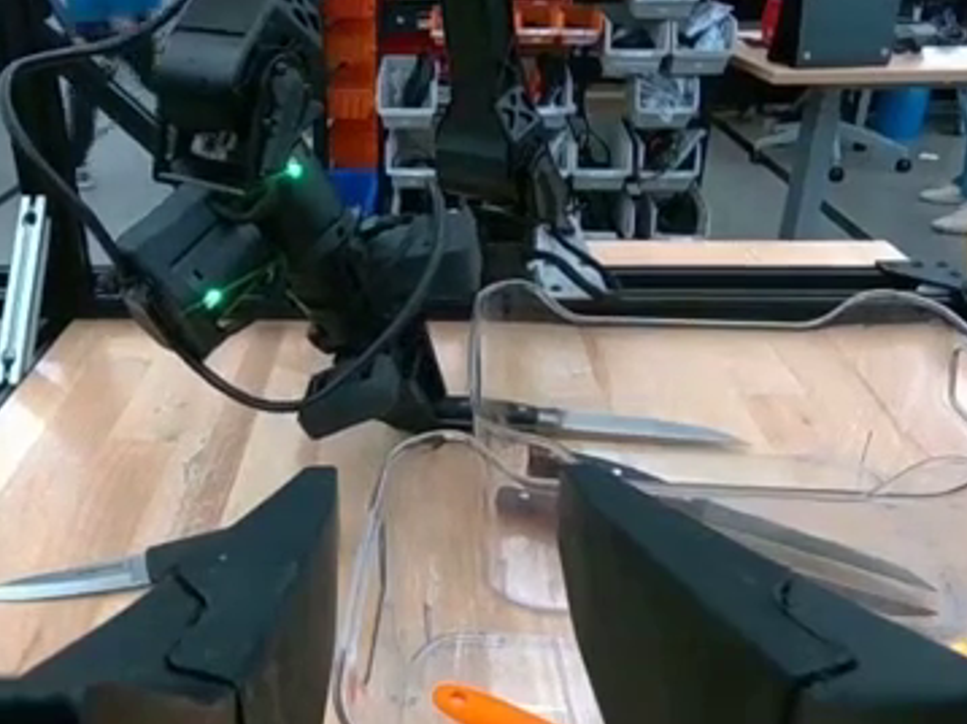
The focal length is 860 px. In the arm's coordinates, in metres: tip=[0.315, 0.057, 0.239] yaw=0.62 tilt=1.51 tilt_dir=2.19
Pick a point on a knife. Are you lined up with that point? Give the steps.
Knife: at (76, 576)
Where the gripper would land if lowered vertically: below the image
Error right in the image ≈ -0.175 m
Error up in the image ≈ 0.275 m
Image right, in the arm's axes = (cos(yaw), sin(yaw)) = (cos(0.62), sin(0.62)) = (0.814, 0.581)
Image up, in the arm's axes = (-sin(yaw), cos(yaw)) = (-0.581, 0.814)
Move = error right × image right + error up × image up = -0.175 × (0.814, 0.581) + 0.275 × (-0.581, 0.814) = (-0.302, 0.122) m
New position = tip + move = (0.315, 0.057) + (-0.302, 0.122) = (0.013, 0.179) m
Distance to move = √((-0.302)² + 0.122²) = 0.326 m
Lined up (within 0.02 m)? 0.326 ≥ 0.02, so no
